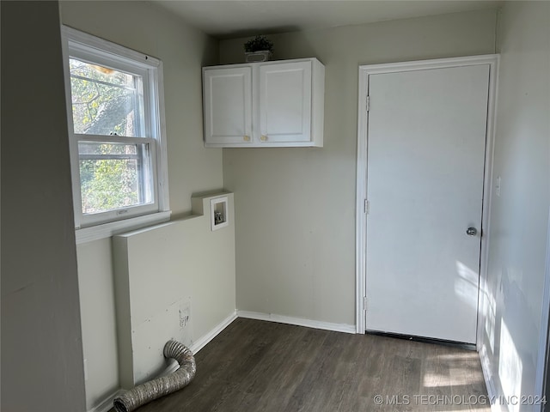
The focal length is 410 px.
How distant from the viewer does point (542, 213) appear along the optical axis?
1540 millimetres

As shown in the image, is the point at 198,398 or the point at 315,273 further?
the point at 315,273

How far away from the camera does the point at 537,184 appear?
1645mm

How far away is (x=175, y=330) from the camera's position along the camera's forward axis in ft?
9.42

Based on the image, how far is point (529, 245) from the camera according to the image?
1691 millimetres

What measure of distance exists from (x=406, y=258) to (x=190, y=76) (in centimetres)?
219

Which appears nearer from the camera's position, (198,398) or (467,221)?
(198,398)

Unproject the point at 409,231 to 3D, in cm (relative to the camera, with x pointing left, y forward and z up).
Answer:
(-104, 315, -20)

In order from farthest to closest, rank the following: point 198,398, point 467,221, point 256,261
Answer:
point 256,261 → point 467,221 → point 198,398

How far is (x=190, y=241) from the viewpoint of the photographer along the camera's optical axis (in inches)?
119

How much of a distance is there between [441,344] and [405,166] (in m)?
1.41

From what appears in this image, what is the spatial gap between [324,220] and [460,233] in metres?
1.04

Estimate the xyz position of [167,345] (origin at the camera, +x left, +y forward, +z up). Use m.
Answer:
(0.73, 2.76, -0.95)

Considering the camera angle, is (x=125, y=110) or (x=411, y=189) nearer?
(x=125, y=110)

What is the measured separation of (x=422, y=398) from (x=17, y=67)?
2.68 m

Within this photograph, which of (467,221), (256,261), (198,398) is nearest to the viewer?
(198,398)

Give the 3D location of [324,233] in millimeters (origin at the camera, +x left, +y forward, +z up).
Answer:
(-414, 3412, -234)

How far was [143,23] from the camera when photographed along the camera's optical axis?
261 centimetres

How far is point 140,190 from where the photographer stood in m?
2.73

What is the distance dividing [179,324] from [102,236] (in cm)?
93

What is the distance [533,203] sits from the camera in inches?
66.2

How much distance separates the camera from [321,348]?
3.14 meters

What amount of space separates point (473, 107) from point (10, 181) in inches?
119
